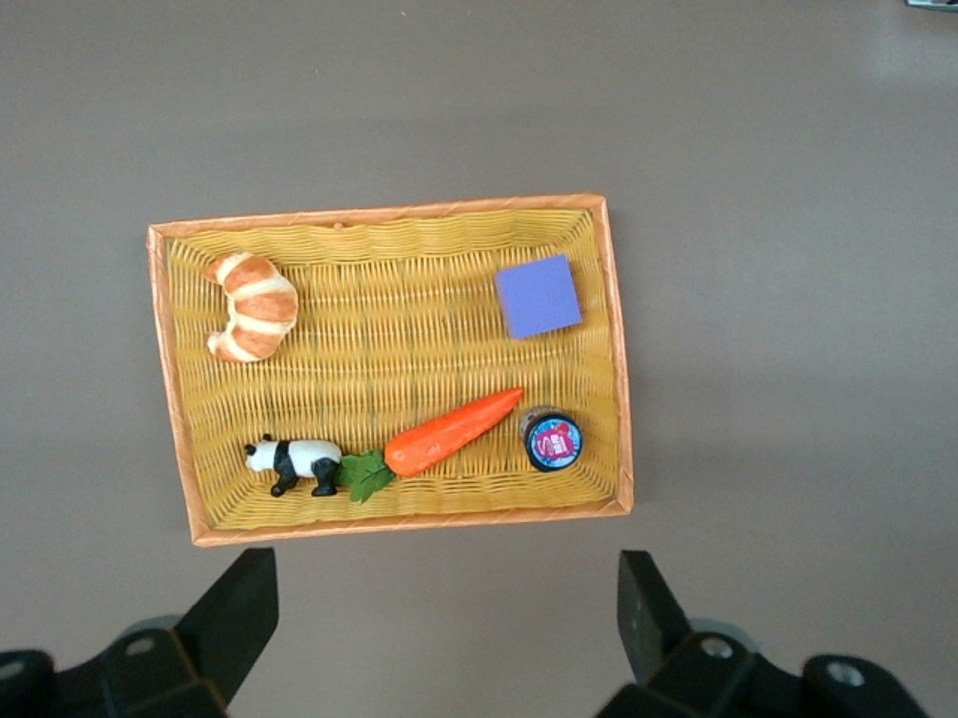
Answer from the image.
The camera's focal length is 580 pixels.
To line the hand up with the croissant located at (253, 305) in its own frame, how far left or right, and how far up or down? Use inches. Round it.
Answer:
left: 8 inches and up: 3 inches
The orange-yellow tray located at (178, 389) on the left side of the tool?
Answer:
yes
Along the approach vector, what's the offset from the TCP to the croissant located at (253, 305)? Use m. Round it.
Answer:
around 0.35 metres
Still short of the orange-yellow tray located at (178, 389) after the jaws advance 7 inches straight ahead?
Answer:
yes
